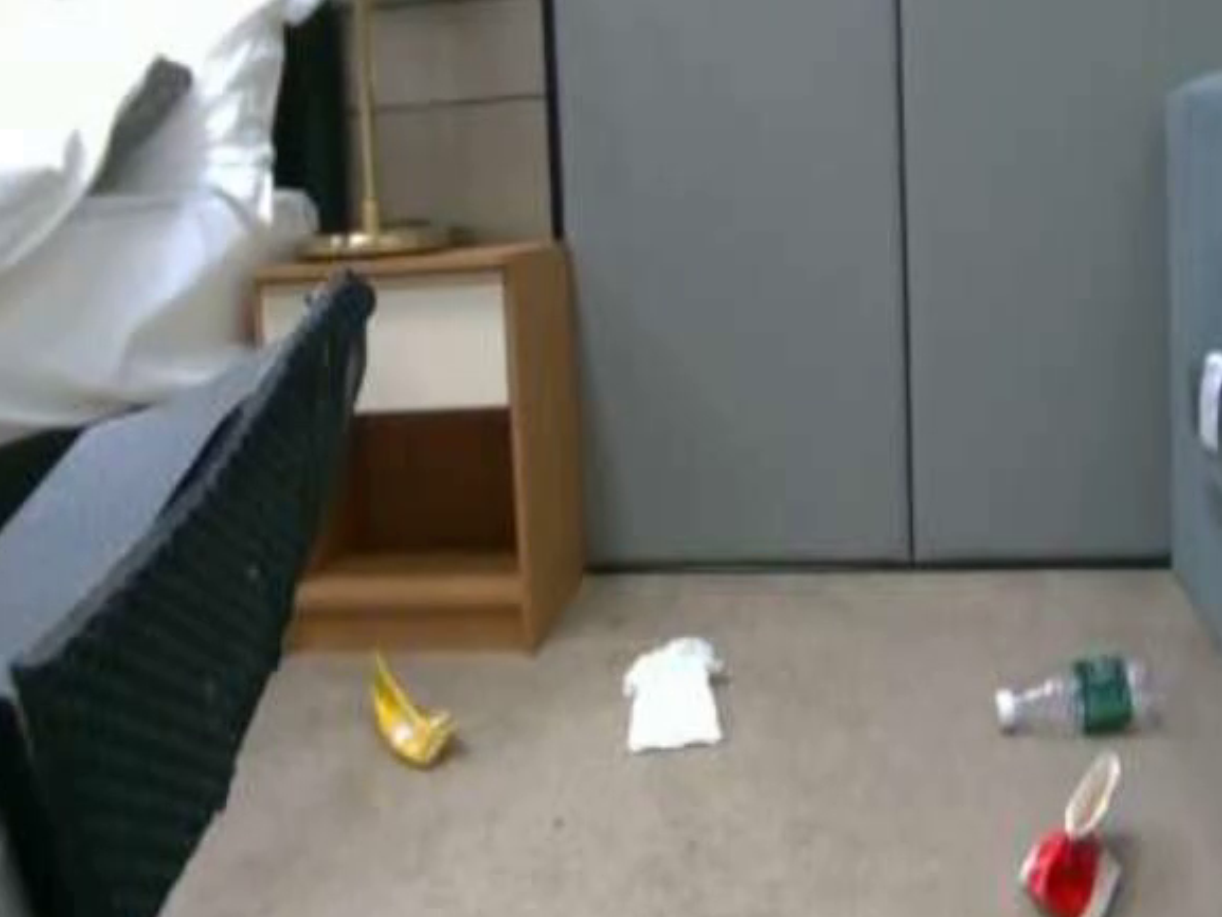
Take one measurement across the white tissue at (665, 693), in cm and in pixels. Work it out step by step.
Real size: about 10.8 cm
Opposite edges: (628, 697), (714, 690)
Size in pixels = sqrt((714 - 628)^2 + (697 - 690)^2) = 86 px
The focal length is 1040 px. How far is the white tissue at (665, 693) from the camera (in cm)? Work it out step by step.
Depth = focal length * real size / size in pixels = 1040 * 10.8 / 86 = 130.6 cm
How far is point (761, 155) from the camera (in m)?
1.658
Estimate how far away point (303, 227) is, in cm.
162.2
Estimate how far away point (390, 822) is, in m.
1.080
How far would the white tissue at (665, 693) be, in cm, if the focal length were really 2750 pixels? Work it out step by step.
Depth = focal length * real size / size in pixels = 2750 * 10.8 / 86 = 345.3 cm
